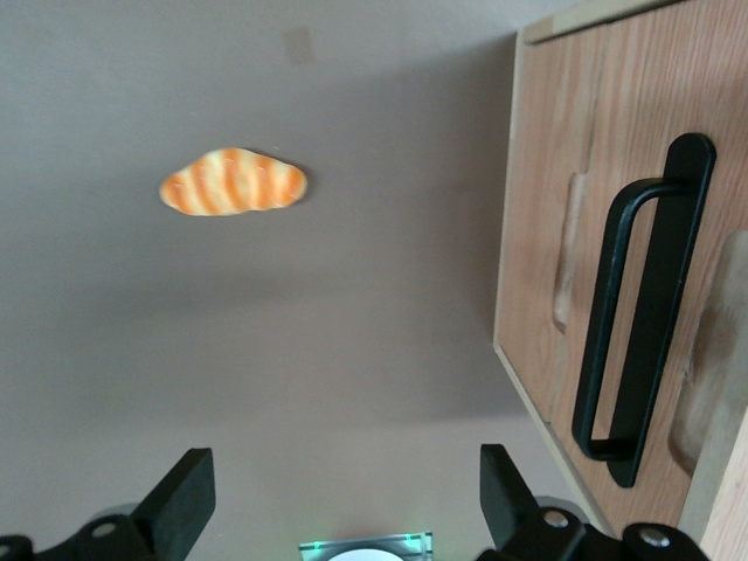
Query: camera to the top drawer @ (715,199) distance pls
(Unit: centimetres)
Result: The camera is 19.9 cm from the top drawer @ (715,199).
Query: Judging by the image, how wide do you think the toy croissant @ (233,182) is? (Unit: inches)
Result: About 2.4 in, judging by the image.
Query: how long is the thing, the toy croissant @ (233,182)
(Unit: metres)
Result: About 0.137 m.
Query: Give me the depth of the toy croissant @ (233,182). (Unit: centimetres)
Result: Maybe 42.2 cm.
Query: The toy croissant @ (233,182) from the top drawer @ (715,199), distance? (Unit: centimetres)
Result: About 36.6 cm, straight-line.
